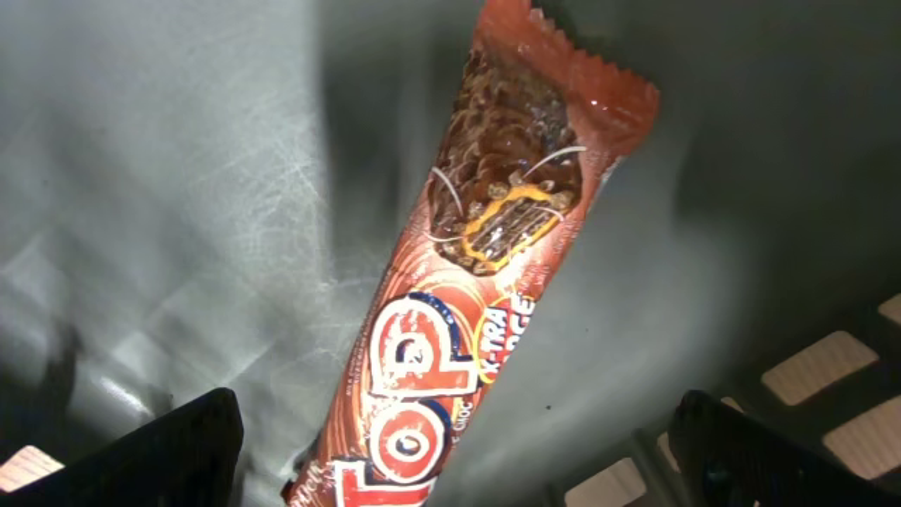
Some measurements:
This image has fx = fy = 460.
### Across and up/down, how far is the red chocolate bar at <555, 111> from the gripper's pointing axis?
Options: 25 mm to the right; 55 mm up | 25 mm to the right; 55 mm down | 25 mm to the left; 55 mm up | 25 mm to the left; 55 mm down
25 mm to the right; 55 mm up

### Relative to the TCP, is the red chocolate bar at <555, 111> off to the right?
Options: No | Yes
Yes

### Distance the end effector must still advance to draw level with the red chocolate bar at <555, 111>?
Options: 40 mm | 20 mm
40 mm

